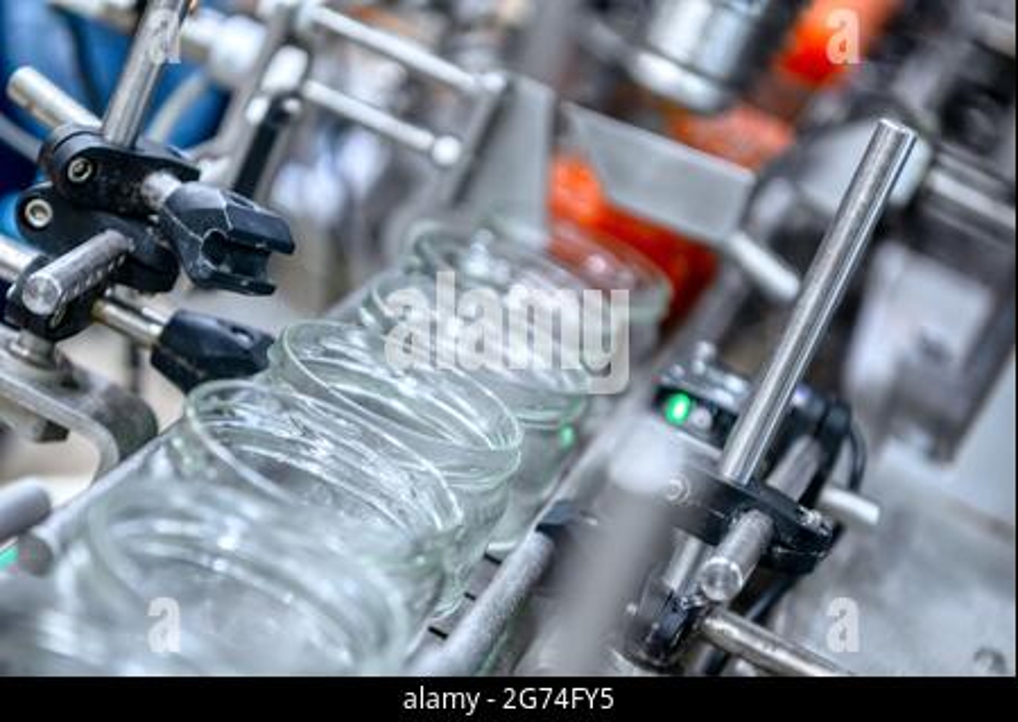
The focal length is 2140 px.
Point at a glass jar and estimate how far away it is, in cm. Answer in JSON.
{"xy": [231, 585], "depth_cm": 49.0}
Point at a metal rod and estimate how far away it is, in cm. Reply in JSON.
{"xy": [820, 297], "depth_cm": 52.4}
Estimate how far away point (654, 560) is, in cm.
58.4
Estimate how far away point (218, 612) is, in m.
0.485
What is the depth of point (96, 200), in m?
0.569
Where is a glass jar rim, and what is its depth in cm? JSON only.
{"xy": [252, 548], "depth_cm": 48.0}
